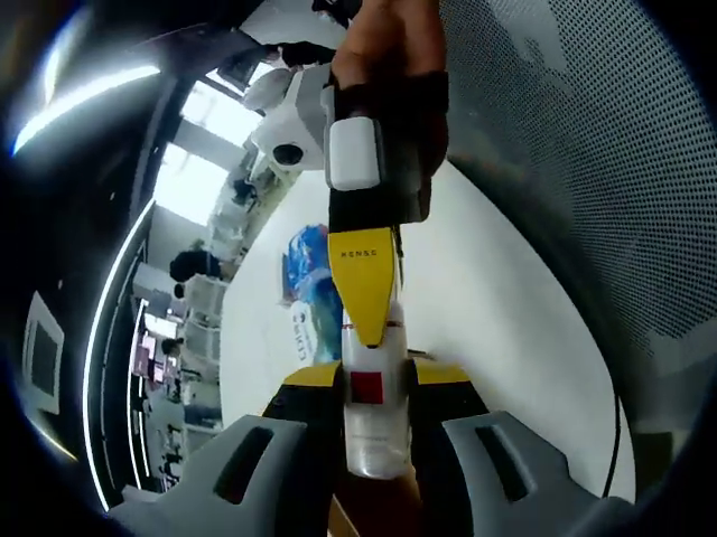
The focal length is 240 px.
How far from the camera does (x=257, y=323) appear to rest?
25.03 inches

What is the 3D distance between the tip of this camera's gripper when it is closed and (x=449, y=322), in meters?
0.153

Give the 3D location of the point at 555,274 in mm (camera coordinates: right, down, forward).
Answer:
(196, 15, 193)

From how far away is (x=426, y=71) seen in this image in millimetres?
114

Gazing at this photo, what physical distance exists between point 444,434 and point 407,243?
0.289 m

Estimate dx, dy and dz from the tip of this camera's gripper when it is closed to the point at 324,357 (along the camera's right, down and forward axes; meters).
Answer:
(-0.056, 0.078, 0.168)

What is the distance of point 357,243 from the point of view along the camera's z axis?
0.096 metres

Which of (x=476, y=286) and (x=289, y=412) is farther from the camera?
(x=476, y=286)

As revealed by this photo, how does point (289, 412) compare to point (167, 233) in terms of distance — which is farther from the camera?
point (167, 233)

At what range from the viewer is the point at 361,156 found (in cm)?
9.1

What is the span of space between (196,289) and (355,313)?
3.191 meters

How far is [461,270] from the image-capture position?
0.257 metres

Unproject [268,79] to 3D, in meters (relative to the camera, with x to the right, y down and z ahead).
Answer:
(-0.070, -0.126, 0.120)

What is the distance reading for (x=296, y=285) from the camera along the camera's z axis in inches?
16.01

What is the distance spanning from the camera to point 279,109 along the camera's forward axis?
0.119m

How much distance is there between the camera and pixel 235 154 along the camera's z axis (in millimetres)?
4210

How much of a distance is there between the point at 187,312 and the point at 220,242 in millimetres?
1571

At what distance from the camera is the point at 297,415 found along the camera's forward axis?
0.061 m

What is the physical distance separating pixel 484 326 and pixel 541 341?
2.54 inches

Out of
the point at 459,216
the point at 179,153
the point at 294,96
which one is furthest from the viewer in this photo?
the point at 179,153

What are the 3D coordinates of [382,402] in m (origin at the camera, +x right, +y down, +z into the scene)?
(0.006, 0.064, 0.094)

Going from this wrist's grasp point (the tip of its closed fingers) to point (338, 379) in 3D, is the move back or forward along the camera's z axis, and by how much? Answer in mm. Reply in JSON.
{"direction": "back", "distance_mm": 27}

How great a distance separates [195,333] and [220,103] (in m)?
4.395

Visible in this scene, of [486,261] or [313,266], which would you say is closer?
[486,261]

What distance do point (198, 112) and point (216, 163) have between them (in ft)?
4.357

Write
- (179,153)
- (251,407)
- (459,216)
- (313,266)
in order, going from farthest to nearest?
1. (179,153)
2. (251,407)
3. (313,266)
4. (459,216)

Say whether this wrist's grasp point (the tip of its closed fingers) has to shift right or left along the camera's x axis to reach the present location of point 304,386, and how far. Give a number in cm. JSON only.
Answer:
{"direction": "left", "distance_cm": 2.2}
